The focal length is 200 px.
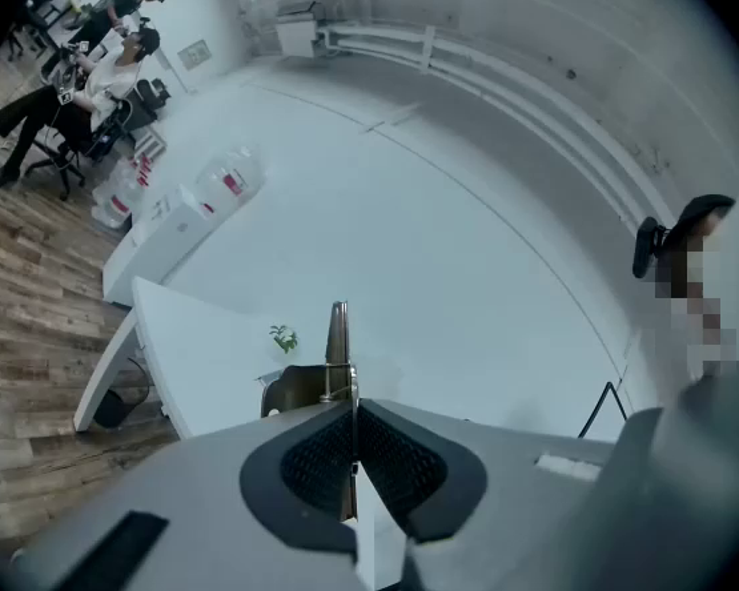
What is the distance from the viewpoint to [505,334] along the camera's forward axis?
84.6 centimetres

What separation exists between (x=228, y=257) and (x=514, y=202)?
1.779 meters

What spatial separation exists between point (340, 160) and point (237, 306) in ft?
3.676

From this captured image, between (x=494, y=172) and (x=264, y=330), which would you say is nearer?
(x=264, y=330)

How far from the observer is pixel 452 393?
2.562ft

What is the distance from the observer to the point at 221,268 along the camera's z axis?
97.3 centimetres

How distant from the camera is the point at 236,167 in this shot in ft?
3.066

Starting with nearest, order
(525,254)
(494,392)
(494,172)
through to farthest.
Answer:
(494,392)
(525,254)
(494,172)

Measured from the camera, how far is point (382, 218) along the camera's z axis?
1039mm

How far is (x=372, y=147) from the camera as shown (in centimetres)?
122.8

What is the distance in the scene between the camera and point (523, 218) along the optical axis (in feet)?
3.393

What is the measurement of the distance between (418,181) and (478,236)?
1.599 ft

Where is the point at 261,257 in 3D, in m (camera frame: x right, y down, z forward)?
(-0.578, -0.205, 0.985)

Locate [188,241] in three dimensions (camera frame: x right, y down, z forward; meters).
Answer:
(-1.118, -0.338, 0.957)

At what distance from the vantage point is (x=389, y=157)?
1.190 metres

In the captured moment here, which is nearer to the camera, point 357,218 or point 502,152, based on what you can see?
point 357,218

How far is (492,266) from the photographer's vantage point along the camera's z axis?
950mm

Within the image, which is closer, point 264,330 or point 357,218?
point 264,330

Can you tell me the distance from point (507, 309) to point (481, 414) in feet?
1.658

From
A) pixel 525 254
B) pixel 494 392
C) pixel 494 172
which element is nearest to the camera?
pixel 494 392

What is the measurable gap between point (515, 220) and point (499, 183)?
12.28 inches

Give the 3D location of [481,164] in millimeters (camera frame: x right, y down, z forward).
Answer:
(794, -918, 1173)

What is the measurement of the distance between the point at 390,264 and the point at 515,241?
747 millimetres
